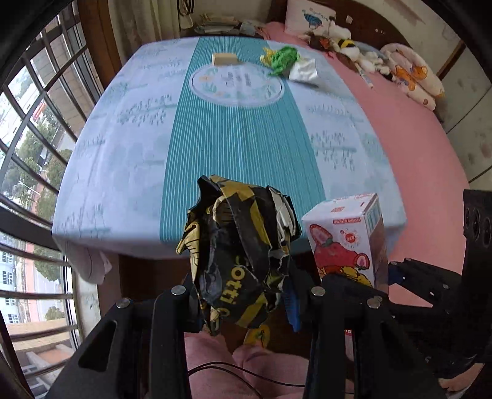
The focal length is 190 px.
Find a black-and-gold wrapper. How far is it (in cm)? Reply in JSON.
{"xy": [240, 254], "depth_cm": 6.9}
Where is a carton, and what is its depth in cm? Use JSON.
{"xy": [349, 242], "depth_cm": 10.8}
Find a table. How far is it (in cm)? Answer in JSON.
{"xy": [233, 160], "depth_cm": 26.7}
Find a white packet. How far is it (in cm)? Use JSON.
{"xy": [304, 71], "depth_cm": 32.8}
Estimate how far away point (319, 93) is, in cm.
36.6
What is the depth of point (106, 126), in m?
0.264
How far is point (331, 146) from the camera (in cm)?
30.5
